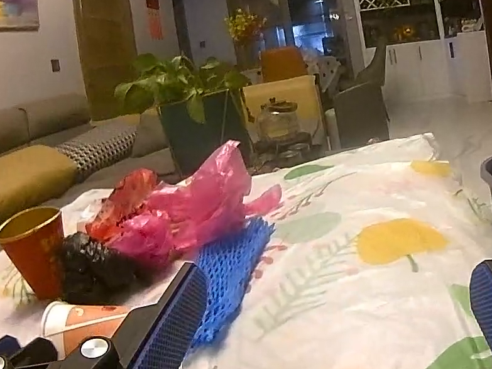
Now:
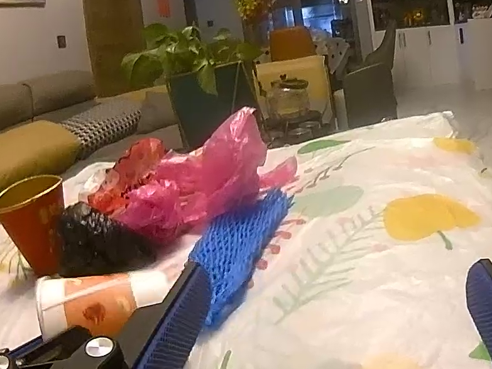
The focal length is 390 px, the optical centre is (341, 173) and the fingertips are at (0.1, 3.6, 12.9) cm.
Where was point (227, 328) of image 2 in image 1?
[214, 346]
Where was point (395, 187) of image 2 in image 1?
[371, 212]
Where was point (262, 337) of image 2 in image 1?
[244, 354]
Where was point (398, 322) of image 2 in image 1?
[363, 340]
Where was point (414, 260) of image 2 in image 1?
[382, 283]
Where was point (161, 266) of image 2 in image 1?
[155, 290]
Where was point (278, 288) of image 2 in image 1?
[259, 309]
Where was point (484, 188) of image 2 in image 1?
[457, 211]
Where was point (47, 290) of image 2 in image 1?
[51, 320]
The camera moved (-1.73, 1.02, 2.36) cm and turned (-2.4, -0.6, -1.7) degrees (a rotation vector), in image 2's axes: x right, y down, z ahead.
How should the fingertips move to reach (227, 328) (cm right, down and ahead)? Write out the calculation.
Match in image 1: (214, 346)
Lens distortion: too large to triangulate
Depth ~ 21.2 cm
Right of the camera ~ -6.8 cm
Down from the camera ~ 9.2 cm
From the fingertips = (right, down, depth) - fingertips = (-6.8, 9.2, 21.2) - (0.1, 3.6, 12.9) = (-6.9, 5.6, 8.3) cm
Between the fingers? no
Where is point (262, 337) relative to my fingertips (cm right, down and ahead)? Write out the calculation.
Match in image 1: (244, 354)
Lens distortion: too large to triangulate
Depth ~ 19.8 cm
Right of the camera ~ -4.4 cm
Down from the camera ~ 9.0 cm
From the fingertips = (right, down, depth) - fingertips = (-4.4, 9.0, 19.8) - (0.1, 3.6, 12.9) = (-4.5, 5.4, 6.9) cm
Between the fingers? no
